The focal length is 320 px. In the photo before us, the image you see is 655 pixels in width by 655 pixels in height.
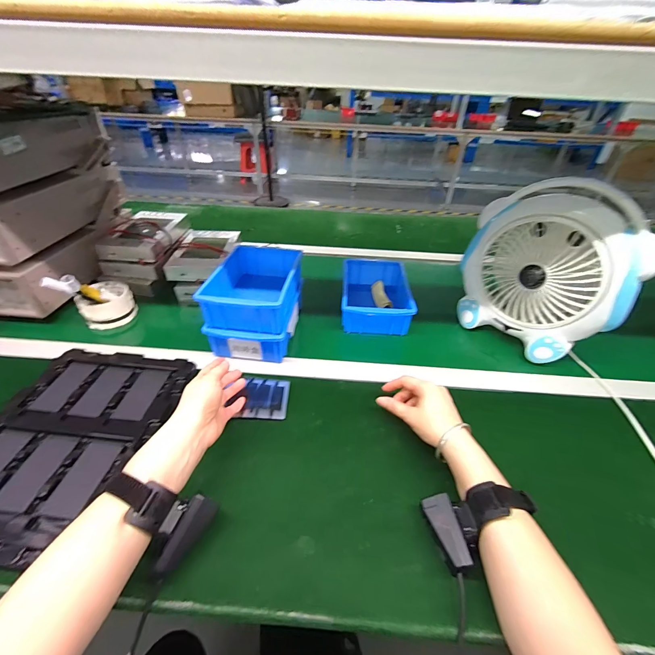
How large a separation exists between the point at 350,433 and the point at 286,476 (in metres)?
0.103

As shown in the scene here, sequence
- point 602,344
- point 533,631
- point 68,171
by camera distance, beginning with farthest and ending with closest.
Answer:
point 602,344
point 68,171
point 533,631

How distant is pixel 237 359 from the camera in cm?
52.8

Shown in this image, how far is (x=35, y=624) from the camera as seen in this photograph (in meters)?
0.220

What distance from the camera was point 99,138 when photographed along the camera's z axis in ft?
2.275

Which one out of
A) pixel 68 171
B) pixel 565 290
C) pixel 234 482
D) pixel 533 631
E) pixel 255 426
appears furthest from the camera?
pixel 68 171

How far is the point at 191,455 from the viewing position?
1.082ft

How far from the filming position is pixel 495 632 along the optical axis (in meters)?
0.287

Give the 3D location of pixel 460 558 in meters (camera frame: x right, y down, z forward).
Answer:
(0.128, 0.223, 0.307)

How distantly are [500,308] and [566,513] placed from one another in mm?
337

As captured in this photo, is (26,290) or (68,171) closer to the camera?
(26,290)

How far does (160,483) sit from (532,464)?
0.497 meters

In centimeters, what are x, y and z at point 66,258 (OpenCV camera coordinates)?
(-51.9, -13.7, 63.1)

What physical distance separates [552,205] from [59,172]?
892 mm

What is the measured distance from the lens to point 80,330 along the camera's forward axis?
0.697 meters

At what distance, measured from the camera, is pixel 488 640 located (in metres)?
0.283

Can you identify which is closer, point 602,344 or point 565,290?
point 565,290

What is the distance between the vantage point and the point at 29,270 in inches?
22.11

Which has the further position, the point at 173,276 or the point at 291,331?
the point at 173,276

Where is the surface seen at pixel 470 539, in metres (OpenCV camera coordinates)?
(0.146, 0.217, 0.326)

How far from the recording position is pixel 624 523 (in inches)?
14.40

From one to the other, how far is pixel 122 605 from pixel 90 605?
6.6 centimetres

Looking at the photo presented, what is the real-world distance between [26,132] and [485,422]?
3.109ft
